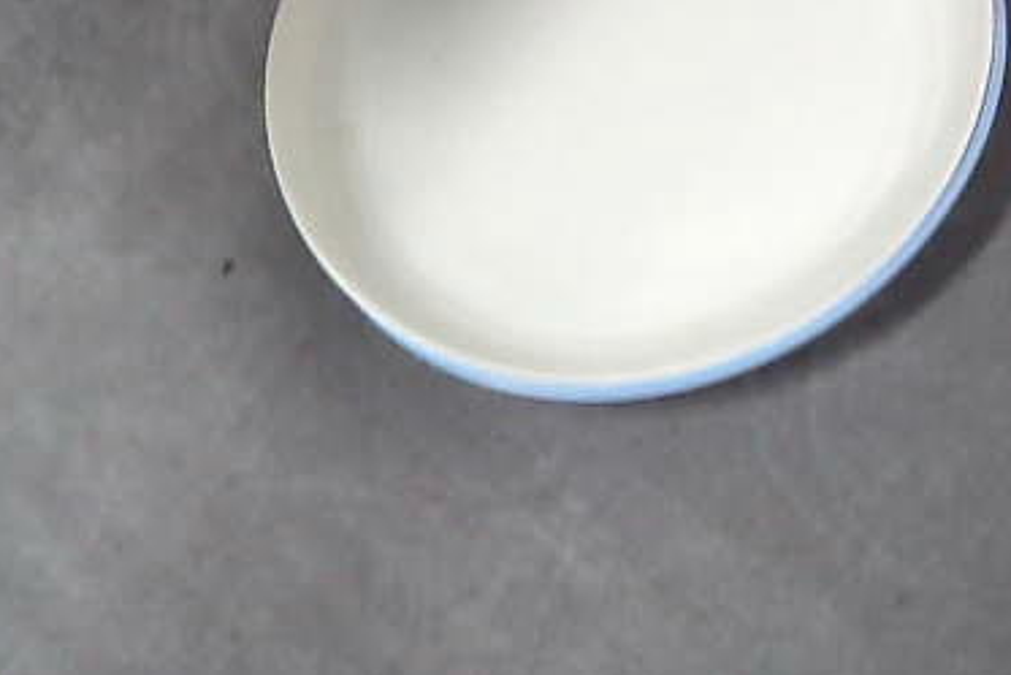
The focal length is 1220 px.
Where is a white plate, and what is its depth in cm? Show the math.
Position in the image: (627, 96)
Endpoints: (266, 112), (993, 112)
Apparent span = 993 − 266 = 727 px
Physical span ≈ 20.5 cm
Depth = focal length × physical span / apparent span = 1220 × 20.5 / 727 = 34.4 cm
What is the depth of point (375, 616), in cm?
35.5
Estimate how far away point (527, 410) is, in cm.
35.8
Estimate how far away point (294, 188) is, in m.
0.376
